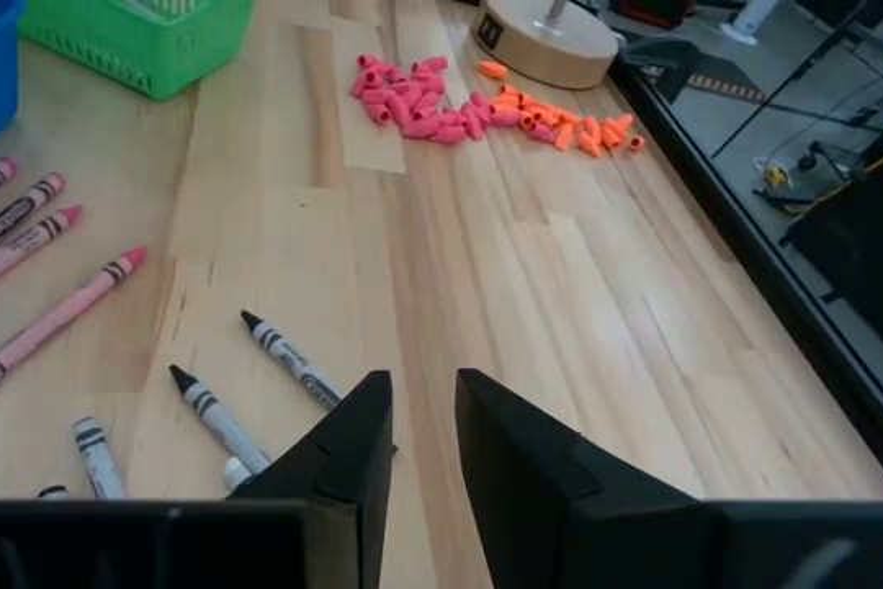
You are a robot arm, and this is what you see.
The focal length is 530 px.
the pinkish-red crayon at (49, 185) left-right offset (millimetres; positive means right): -170
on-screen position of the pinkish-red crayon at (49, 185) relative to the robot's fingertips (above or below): above
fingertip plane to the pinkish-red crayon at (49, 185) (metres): 0.161
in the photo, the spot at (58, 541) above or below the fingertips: below
